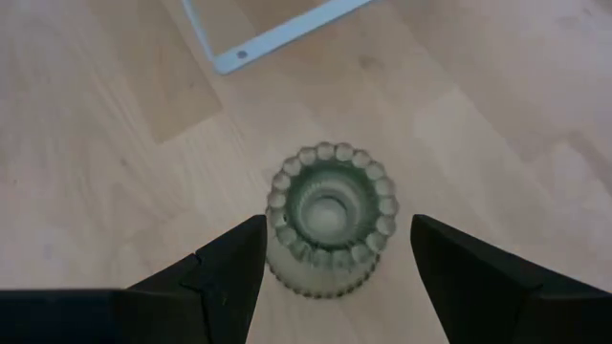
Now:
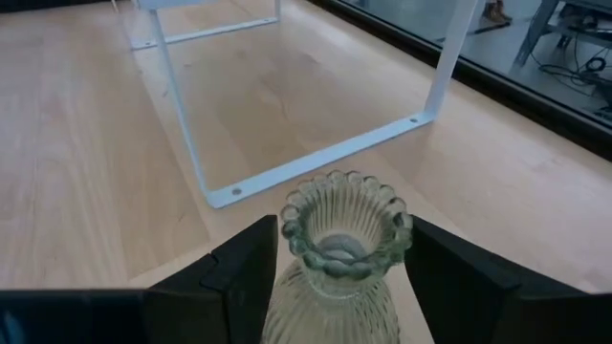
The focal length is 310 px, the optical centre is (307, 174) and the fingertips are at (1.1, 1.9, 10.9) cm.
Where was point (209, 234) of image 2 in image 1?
[221, 102]
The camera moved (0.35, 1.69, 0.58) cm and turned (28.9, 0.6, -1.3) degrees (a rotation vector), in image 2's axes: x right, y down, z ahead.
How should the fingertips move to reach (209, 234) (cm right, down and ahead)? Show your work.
Match in image 1: (221, 102)
Lens distortion: small
With the camera's turn undone = (221, 102) rotated by (-28.9, -0.6, 1.3) degrees = (216, 260)
Parallax in y = 260 - 234 = 26 px
Pixels from centre = 260 - 174 = 86 px
Depth = (focal length * move down - pixels from centre * move ahead) / parallax = (310 * 1.69 - 86 * 0.58) / 26 = (523.9 - 49.88) / 26 = 474.02 / 26 = 18.2 cm
Right of the camera = (x - centre x) * depth / focal length = (209 - 307) * 18.2 / 310 = -5.8 cm
Down from the camera = (y - centre y) * depth / focal length = (234 - 174) * 18.2 / 310 = 3.5 cm
From the fingertips = (right, down, depth) - fingertips = (-5.8, 3.5, 18.2) - (1.1, 1.9, 10.9) = (-6.9, 1.6, 7.3) cm
Would closing now pinch that exact spot? no
